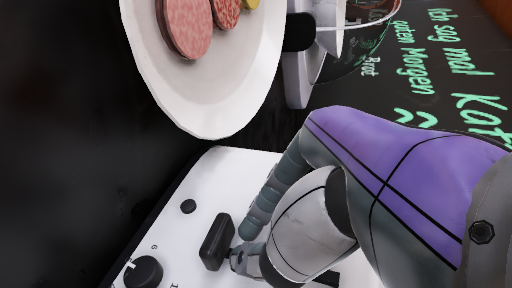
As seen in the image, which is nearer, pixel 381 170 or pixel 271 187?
pixel 381 170

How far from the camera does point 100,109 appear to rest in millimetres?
190

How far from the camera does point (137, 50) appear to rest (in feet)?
0.54

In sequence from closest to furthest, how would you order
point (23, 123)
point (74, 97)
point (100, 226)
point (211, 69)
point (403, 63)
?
point (23, 123) → point (74, 97) → point (100, 226) → point (211, 69) → point (403, 63)

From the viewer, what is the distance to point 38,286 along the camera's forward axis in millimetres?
162

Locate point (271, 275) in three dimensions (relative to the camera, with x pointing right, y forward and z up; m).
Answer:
(0.006, 0.112, -0.052)

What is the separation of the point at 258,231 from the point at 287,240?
85 mm

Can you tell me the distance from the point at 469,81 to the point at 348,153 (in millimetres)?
960

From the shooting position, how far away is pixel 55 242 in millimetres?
169

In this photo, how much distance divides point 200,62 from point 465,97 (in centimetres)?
78.6

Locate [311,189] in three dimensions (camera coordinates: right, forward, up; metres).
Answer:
(0.018, 0.091, -0.015)

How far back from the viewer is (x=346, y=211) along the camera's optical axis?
8.3cm

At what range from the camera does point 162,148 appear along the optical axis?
25.4 cm

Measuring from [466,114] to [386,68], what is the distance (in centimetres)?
31.8

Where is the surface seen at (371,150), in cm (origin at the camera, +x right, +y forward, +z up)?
(3.2, 7.9, -0.2)

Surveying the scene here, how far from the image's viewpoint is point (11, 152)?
143 mm

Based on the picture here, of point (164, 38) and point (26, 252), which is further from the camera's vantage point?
point (164, 38)

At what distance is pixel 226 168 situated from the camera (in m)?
0.27

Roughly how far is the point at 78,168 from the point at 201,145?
148 mm

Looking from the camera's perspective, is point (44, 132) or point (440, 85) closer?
point (44, 132)

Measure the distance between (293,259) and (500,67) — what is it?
3.545ft

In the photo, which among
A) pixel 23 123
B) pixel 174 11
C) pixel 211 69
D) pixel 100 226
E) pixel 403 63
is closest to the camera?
pixel 23 123

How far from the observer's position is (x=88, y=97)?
0.594 feet
